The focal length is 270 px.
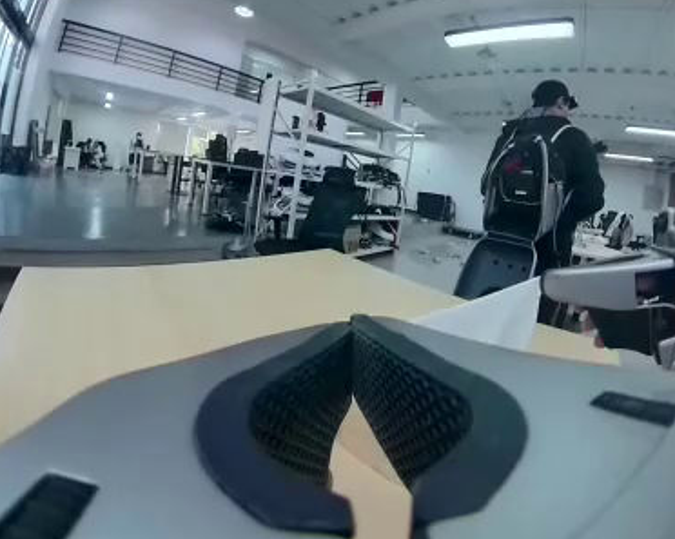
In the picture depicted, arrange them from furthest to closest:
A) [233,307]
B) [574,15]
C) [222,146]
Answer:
[222,146] > [574,15] > [233,307]

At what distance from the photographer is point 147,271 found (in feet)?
2.126

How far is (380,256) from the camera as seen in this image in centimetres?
376.8

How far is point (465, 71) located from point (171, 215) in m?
4.457

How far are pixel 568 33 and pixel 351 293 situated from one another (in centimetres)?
256.7

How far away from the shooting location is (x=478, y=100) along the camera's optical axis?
3866mm

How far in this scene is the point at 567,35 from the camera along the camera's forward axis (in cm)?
122.5

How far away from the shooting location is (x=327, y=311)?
66.8 cm

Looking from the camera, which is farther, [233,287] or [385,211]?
[385,211]

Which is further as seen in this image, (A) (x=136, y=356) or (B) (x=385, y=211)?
(B) (x=385, y=211)

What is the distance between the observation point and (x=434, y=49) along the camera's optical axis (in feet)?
8.353

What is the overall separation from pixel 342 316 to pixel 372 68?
3755 millimetres

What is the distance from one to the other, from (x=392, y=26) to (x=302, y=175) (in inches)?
70.48

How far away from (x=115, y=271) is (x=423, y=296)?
84.1 centimetres

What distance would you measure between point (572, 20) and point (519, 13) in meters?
0.629

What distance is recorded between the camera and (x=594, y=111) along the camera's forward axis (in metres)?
3.079

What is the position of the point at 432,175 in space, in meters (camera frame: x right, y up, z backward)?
(1.992, 1.883, -5.216)

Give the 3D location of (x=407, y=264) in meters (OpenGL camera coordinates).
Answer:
(0.929, 0.053, -3.645)

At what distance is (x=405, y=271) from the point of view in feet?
11.013

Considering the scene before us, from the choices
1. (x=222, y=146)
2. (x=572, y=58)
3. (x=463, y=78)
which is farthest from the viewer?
(x=222, y=146)

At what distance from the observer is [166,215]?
2980 millimetres

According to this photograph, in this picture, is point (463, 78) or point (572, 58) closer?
point (572, 58)

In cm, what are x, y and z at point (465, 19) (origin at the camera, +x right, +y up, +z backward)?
(131.9, 240.7, -180.5)
